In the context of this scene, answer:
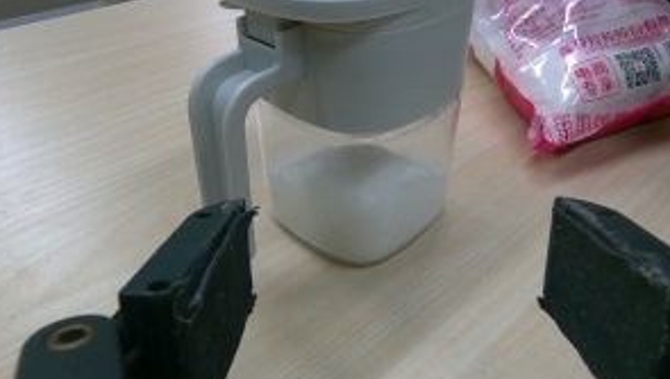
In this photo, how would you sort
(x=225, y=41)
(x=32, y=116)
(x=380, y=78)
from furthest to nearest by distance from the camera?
(x=225, y=41), (x=32, y=116), (x=380, y=78)

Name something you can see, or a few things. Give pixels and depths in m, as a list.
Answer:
- jug (353, 94): 0.161 m

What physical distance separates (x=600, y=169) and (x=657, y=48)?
0.075 meters

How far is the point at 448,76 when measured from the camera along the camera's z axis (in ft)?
0.575

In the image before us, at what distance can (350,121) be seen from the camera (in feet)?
0.545

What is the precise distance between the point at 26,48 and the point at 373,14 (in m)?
0.384

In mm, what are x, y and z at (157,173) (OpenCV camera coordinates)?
(-95, -8, 271)

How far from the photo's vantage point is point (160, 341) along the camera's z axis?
0.069 meters

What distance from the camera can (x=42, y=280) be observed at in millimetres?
213

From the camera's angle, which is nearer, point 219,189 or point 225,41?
point 219,189

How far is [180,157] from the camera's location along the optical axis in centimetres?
28.4

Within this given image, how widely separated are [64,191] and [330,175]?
6.08 inches

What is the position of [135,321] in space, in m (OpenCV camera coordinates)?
(-0.028, 0.018, 0.069)

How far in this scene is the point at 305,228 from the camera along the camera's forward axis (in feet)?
0.711

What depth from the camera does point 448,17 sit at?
160mm

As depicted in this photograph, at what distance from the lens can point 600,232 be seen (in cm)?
8.0

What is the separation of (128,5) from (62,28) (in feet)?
0.240

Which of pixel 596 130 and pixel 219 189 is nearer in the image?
pixel 219 189
